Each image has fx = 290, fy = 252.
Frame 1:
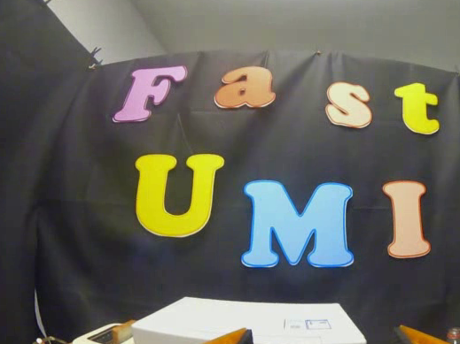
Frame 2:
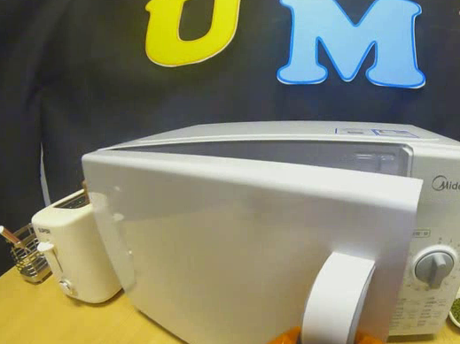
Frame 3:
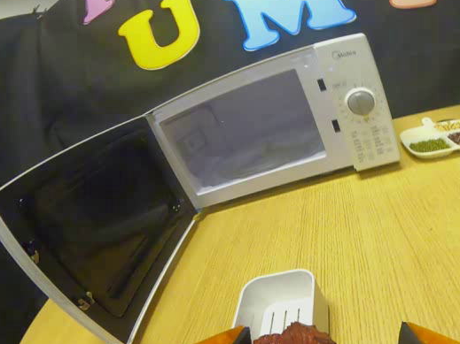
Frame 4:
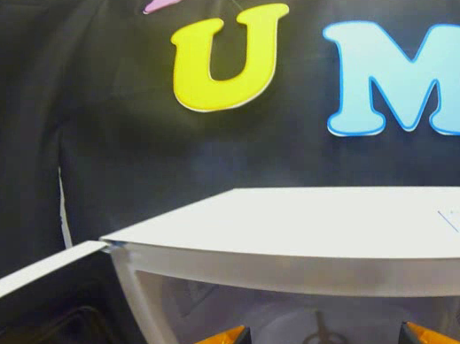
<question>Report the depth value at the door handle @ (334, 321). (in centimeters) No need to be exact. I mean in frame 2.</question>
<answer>9 centimeters</answer>
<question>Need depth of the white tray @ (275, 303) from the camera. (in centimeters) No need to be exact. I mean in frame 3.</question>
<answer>24 centimeters</answer>
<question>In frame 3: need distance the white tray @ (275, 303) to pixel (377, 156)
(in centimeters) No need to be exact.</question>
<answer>30 centimeters</answer>
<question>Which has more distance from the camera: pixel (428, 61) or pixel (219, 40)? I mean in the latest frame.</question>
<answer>pixel (219, 40)</answer>
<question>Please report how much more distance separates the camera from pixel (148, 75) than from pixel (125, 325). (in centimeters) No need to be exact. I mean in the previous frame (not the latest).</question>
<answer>65 centimeters</answer>
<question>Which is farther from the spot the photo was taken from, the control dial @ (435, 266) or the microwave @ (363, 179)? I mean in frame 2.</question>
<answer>the control dial</answer>
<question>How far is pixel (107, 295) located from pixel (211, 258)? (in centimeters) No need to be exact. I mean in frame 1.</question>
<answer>41 centimeters</answer>
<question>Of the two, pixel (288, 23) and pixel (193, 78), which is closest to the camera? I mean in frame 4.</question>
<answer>pixel (288, 23)</answer>
